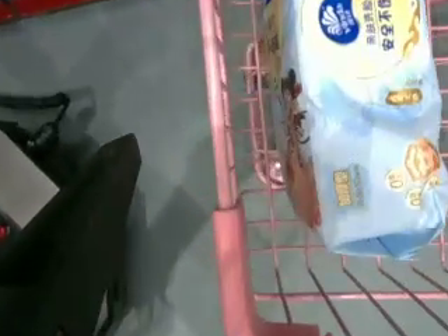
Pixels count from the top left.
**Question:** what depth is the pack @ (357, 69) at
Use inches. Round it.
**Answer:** That's 9 inches.

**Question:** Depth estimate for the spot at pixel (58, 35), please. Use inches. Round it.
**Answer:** I'd estimate 38 inches.

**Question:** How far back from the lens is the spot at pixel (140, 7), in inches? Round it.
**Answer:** That's 37 inches.

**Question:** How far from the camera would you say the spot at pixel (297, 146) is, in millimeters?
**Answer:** About 235 millimeters.

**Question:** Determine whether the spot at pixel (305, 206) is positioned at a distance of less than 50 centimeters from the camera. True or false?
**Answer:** true

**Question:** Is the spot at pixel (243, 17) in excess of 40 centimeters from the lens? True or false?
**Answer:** true

